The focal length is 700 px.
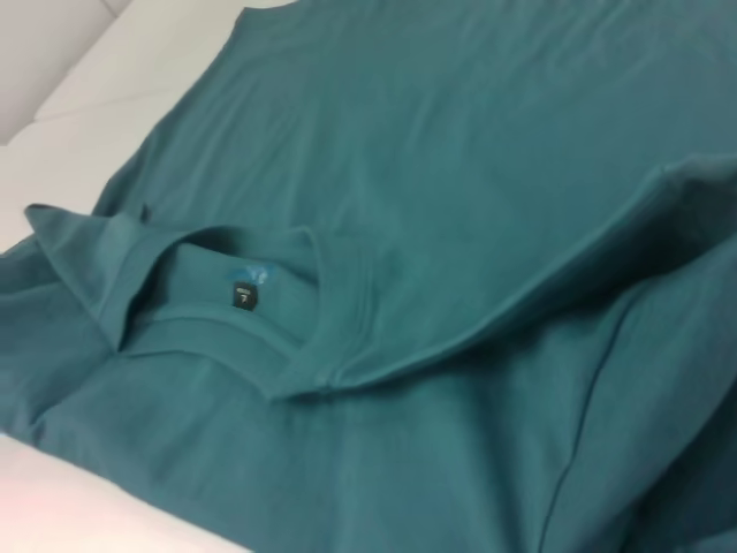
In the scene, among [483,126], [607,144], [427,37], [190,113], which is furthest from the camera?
[190,113]

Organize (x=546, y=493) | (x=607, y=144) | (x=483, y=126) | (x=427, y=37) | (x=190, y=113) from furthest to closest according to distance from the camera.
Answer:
(x=190, y=113) > (x=427, y=37) > (x=483, y=126) > (x=607, y=144) > (x=546, y=493)

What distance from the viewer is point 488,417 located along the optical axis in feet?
0.85

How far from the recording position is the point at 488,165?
359 millimetres

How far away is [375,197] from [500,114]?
8.1cm

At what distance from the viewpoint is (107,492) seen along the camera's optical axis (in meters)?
0.35

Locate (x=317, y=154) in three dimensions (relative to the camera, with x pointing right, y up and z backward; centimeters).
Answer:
(-3.8, 8.1, -45.5)

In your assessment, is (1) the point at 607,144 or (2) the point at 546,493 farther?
(1) the point at 607,144

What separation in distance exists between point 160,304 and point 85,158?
13.52 inches

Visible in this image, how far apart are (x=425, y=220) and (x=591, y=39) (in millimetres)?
137

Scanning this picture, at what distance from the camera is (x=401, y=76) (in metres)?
0.47

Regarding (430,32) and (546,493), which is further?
(430,32)

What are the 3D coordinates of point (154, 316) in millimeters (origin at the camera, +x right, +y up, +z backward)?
(-129, -21, -410)

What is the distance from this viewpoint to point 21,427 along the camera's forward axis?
0.39 m

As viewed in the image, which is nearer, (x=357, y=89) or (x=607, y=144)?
(x=607, y=144)

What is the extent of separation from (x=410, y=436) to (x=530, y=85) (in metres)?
0.21

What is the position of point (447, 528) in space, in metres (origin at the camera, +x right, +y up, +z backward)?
(0.025, -0.086, -0.242)

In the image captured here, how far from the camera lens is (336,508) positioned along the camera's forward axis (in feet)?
0.89

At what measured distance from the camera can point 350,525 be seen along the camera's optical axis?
0.857ft

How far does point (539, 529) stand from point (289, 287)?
0.19 meters

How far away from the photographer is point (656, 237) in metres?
0.27

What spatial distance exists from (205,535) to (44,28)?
0.85 m

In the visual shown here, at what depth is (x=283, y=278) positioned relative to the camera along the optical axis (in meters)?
0.38
